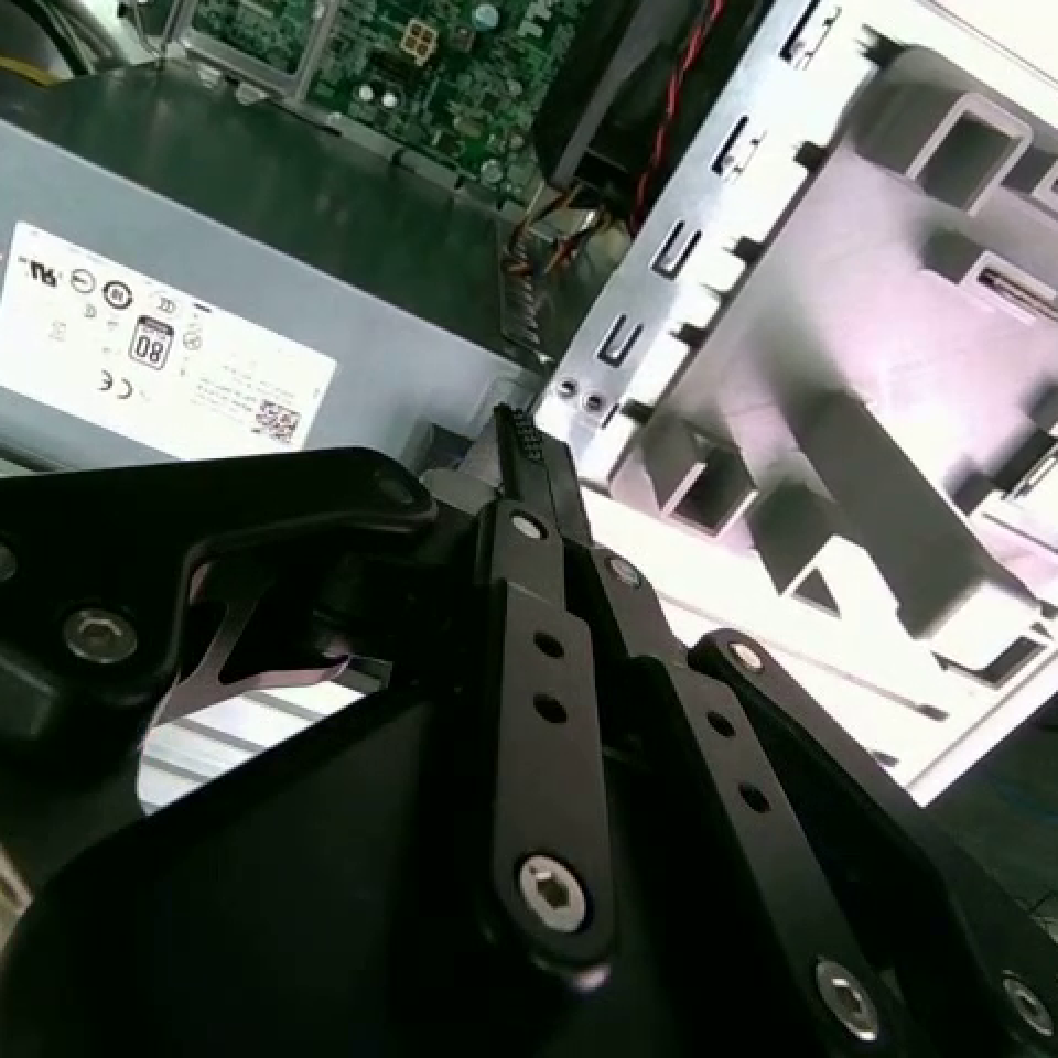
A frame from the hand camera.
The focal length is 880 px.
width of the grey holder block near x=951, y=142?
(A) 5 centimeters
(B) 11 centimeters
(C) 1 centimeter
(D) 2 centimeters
A
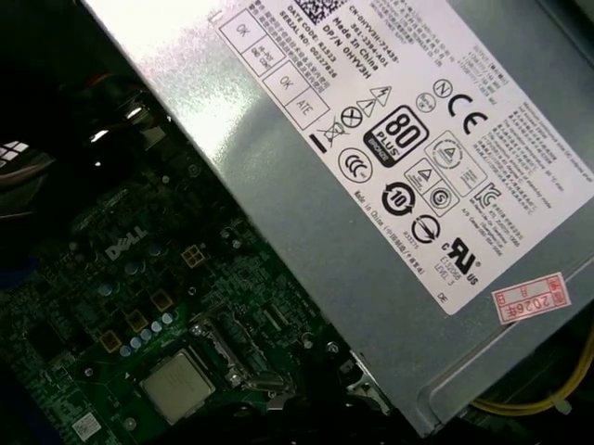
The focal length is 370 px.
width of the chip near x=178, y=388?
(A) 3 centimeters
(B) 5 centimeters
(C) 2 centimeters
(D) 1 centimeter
A
